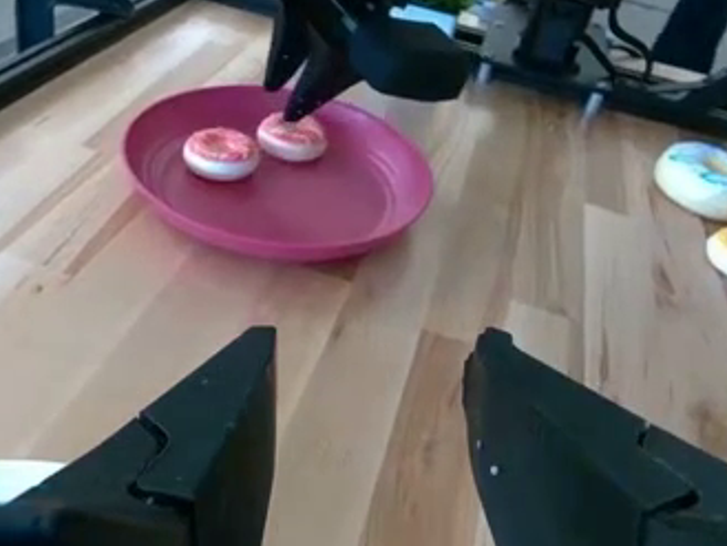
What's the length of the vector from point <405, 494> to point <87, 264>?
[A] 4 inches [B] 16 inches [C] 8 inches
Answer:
C
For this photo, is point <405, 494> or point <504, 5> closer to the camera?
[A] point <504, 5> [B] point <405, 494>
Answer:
B
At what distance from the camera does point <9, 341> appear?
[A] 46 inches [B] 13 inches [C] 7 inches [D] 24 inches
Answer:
B
